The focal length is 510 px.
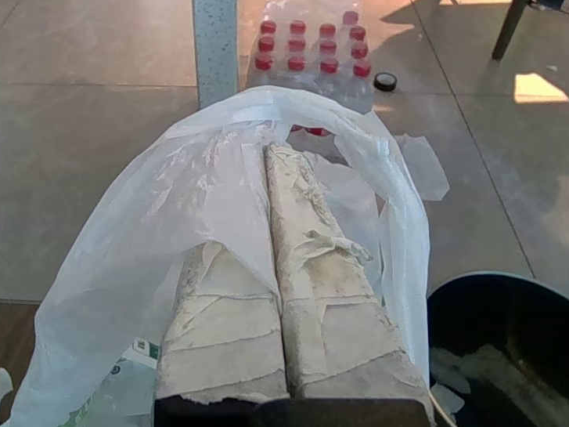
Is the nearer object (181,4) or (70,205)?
(70,205)

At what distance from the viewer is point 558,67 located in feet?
4.636

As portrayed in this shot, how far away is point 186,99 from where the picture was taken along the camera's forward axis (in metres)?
1.171

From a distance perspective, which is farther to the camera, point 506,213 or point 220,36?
point 506,213

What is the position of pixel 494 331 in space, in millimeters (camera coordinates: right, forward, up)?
(229, 601, -130)

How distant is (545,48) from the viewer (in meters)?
1.470

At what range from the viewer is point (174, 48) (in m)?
1.314

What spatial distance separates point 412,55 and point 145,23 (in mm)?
748

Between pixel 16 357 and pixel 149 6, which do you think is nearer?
pixel 16 357

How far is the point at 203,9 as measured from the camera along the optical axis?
0.447 m

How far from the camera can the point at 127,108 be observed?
1.133 metres

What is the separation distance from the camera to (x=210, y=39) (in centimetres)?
46.8

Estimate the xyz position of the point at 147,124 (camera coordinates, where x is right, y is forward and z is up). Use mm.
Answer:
(-311, 1105, 201)

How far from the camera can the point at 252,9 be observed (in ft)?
4.877

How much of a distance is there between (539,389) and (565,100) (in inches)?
37.00

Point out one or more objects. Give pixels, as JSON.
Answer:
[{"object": "white crinkly trash bag", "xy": [153, 234]}, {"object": "steel bin", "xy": [535, 280]}]

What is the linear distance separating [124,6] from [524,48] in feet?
3.796

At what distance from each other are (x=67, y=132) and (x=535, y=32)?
133.0 centimetres
